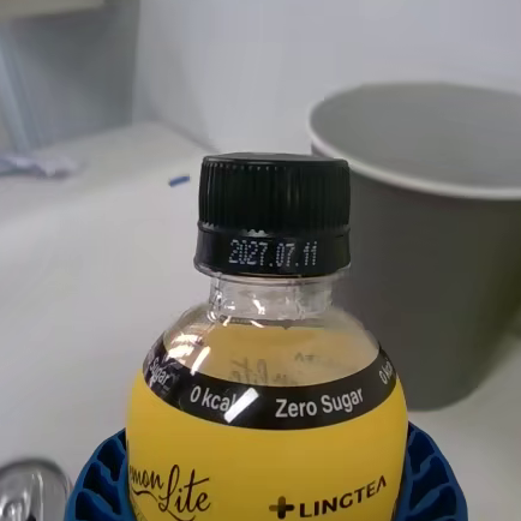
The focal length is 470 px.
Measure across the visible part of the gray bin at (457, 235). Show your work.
True size ~ 29.0 cm
Opposite edges: (431, 83), (431, 409)
Size in pixels = 409 - 83 = 326 px
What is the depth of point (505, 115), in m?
0.388
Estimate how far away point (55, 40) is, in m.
0.884
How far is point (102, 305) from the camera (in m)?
0.551
